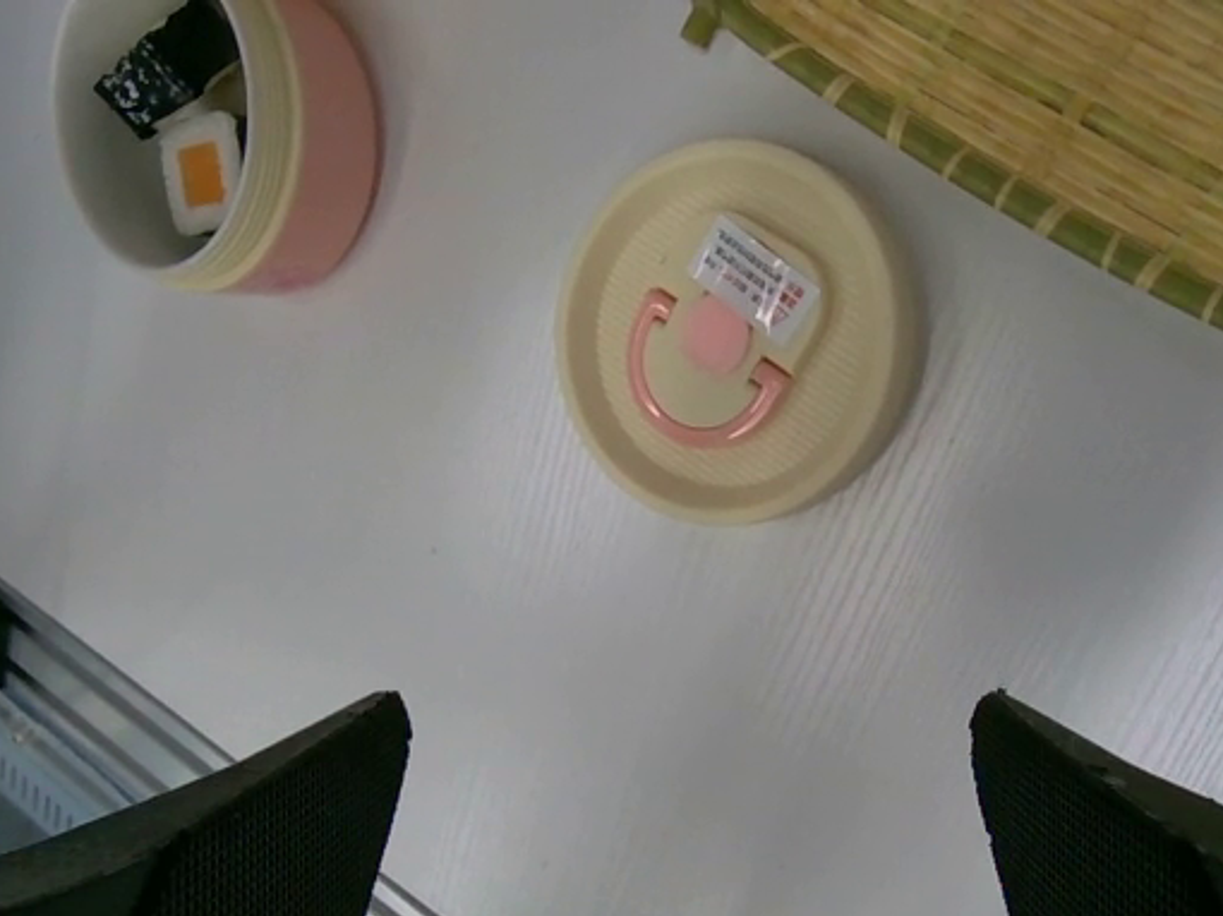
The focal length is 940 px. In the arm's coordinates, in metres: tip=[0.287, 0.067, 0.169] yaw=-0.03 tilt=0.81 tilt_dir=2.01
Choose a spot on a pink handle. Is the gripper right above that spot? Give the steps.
Pink handle: at (768, 377)
Where the gripper would land: (909, 572)
Gap right in the picture ≈ -0.041 m
Gap up in the picture ≈ 0.059 m
Picture right, in the arm's axes = (cos(yaw), sin(yaw)) = (cos(-0.03), sin(-0.03)) = (1.000, -0.030)
Picture up, in the arm's axes = (-sin(yaw), cos(yaw)) = (0.030, 1.000)
Move = gap right · picture right + gap up · picture up = -0.041 · (1.000, -0.030) + 0.059 · (0.030, 1.000) = (-0.039, 0.060) m
Goal = tip + move = (0.287, 0.067) + (-0.039, 0.060) = (0.248, 0.127) m
Length of the move = √((-0.039)² + 0.060²) = 0.072 m
Lined up (within 0.02 m)? 0.072 ≥ 0.02, so no
